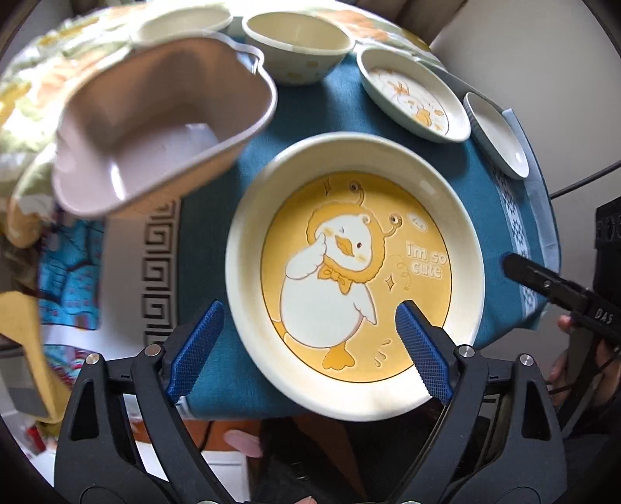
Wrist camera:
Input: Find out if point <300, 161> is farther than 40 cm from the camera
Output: no
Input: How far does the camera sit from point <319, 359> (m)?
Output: 0.142 m
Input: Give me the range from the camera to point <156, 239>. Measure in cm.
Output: 14.1 cm
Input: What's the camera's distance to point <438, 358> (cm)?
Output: 6.7 cm
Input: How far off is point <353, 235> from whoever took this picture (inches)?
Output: 6.9 in
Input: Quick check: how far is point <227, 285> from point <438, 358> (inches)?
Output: 4.0 in
